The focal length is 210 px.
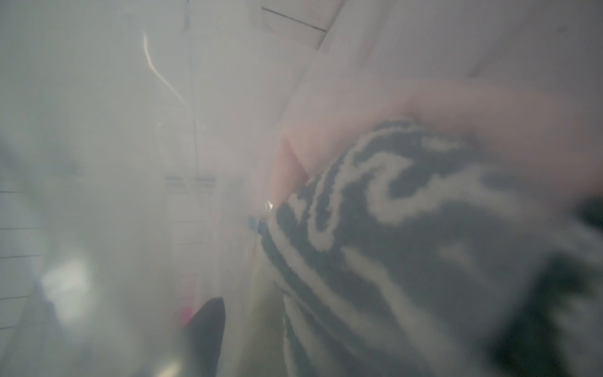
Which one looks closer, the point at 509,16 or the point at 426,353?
the point at 426,353

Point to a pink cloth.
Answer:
[424, 107]

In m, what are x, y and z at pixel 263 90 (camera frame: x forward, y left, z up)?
(0.321, 0.047, 0.139)

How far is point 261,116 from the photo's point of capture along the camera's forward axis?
14.81 inches

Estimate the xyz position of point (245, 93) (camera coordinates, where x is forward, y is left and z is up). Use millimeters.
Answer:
(328, 75, 137)

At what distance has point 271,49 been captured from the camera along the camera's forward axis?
0.26 metres

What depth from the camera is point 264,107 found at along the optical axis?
0.35 metres

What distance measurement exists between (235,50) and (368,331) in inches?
11.65

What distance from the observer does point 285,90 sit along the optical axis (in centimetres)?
32.1

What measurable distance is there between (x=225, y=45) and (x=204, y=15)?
3.4 centimetres

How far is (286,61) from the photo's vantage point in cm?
27.7

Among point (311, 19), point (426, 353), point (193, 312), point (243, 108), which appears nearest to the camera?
point (426, 353)

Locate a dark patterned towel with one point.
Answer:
(424, 245)

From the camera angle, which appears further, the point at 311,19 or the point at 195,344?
the point at 311,19

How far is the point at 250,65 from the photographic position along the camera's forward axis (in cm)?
28.1

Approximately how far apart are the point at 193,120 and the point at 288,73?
19.5 centimetres

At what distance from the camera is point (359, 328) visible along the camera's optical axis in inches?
2.67

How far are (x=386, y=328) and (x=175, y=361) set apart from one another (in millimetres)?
63

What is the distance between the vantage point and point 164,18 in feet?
0.73
